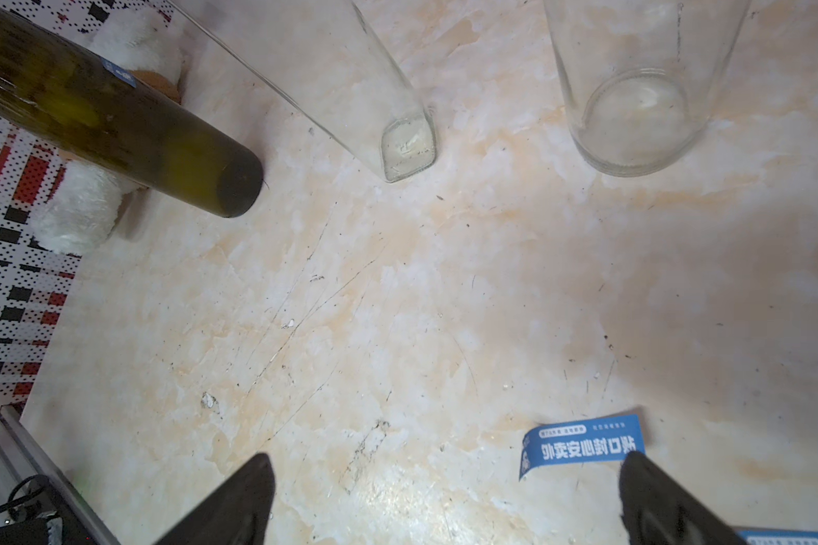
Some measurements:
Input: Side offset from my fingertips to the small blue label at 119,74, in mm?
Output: left by 254
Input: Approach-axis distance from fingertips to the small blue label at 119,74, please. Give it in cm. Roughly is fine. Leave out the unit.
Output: 25
